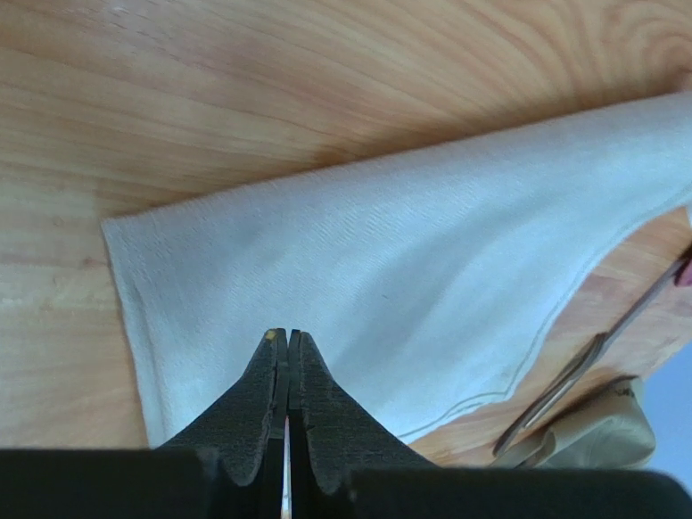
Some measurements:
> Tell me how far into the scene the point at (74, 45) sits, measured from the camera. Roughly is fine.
about 0.10 m
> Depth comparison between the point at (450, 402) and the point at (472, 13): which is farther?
the point at (450, 402)
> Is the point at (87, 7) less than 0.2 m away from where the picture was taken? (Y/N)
Y
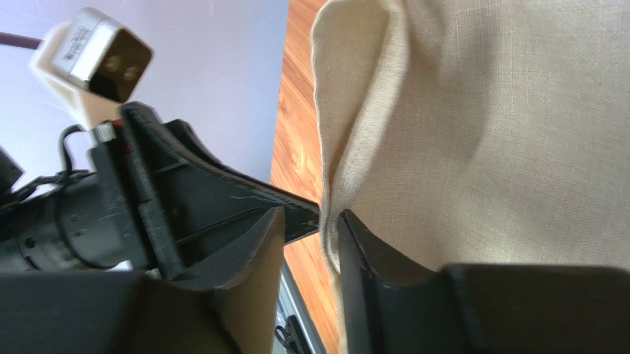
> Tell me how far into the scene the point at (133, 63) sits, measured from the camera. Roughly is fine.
about 0.20 m
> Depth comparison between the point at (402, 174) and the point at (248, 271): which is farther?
the point at (402, 174)
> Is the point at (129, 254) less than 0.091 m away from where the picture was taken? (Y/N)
N
